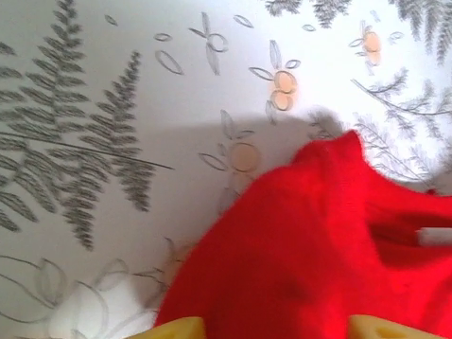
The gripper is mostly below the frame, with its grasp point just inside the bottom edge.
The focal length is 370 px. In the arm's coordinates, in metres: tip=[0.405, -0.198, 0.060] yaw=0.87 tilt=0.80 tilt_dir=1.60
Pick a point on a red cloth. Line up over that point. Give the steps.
Red cloth: pixel (316, 248)
Spot straight below the gripper: (248, 321)
Offset right in the image ≈ 0.024 m
Offset up in the image ≈ 0.019 m
Image right, in the arm's axes = (cos(yaw), sin(yaw)) = (cos(0.87), sin(0.87)) = (0.645, 0.764)
Image up, in the arm's axes = (-sin(yaw), cos(yaw)) = (-0.764, 0.645)
Move = offset right × image right + offset up × image up = 0.024 × (0.645, 0.764) + 0.019 × (-0.764, 0.645) = (0.001, 0.031) m
New position = tip + move = (0.405, -0.198) + (0.001, 0.031) = (0.406, -0.167) m
Distance to move = √(0.001² + 0.031²) = 0.031 m
Lined up before moving (within 0.02 m)? 0.031 ≥ 0.02, so no
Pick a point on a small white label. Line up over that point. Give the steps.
Small white label: pixel (429, 235)
Spot straight below the gripper: (248, 321)
Offset right in the image ≈ 0.108 m
Offset up in the image ≈ 0.019 m
Image right, in the arm's axes = (cos(yaw), sin(yaw)) = (cos(0.87), sin(0.87)) = (0.645, 0.764)
Image up, in the arm's axes = (-sin(yaw), cos(yaw)) = (-0.764, 0.645)
Move = offset right × image right + offset up × image up = 0.108 × (0.645, 0.764) + 0.019 × (-0.764, 0.645) = (0.055, 0.095) m
New position = tip + move = (0.405, -0.198) + (0.055, 0.095) = (0.460, -0.103) m
Distance to move = √(0.055² + 0.095²) = 0.110 m
Lined up before moving (within 0.02 m)? 0.110 ≥ 0.02, so no
